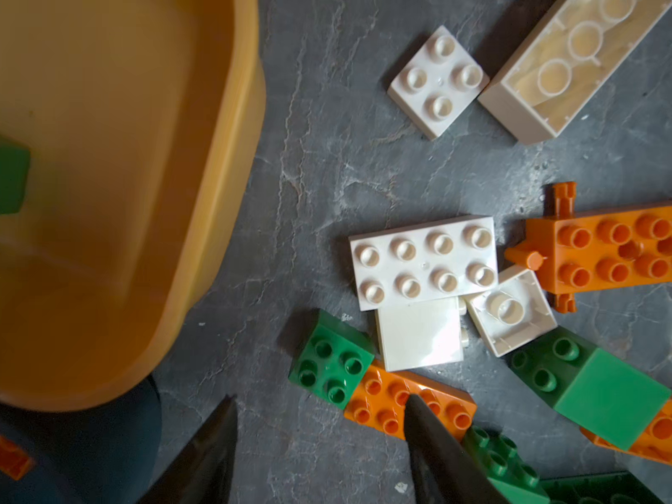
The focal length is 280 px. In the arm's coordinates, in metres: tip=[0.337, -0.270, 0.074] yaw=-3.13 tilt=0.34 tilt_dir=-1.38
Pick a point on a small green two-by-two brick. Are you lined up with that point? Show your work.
Small green two-by-two brick: at (331, 360)
Spot straight below the gripper: (326, 352)
Offset right in the picture ~ 0.003 m
Offset up in the picture ~ -0.004 m
Picture right, in the arm's axes = (cos(yaw), sin(yaw)) = (cos(-3.13), sin(-3.13)) = (-1.000, -0.012)
Picture up, in the arm's axes = (-sin(yaw), cos(yaw)) = (0.012, -1.000)
Move = offset right * picture right + offset up * picture up = 0.003 * (-1.000, -0.012) + (-0.004) * (0.012, -1.000) = (-0.003, 0.004) m
Target = tip + move = (0.337, -0.270) + (-0.003, 0.004) = (0.334, -0.266) m
Distance to move = sqrt((-0.003)**2 + 0.004**2) = 0.005 m
Lined up (within 0.02 m)? 0.005 < 0.02, so yes
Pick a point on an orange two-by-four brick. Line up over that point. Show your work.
Orange two-by-four brick: at (379, 408)
Spot straight below the gripper: (326, 352)
Offset right in the picture ~ 0.028 m
Offset up in the picture ~ -0.035 m
Picture right, in the arm's axes = (cos(yaw), sin(yaw)) = (cos(-3.13), sin(-3.13)) = (-1.000, -0.012)
Picture up, in the arm's axes = (-sin(yaw), cos(yaw)) = (0.012, -1.000)
Move = offset right * picture right + offset up * picture up = 0.028 * (-1.000, -0.012) + (-0.035) * (0.012, -1.000) = (-0.028, 0.035) m
Target = tip + move = (0.337, -0.270) + (-0.028, 0.035) = (0.309, -0.235) m
Distance to move = sqrt((-0.028)**2 + 0.035**2) = 0.045 m
Lined up before moving (within 0.02 m)? 0.045 >= 0.02, so no
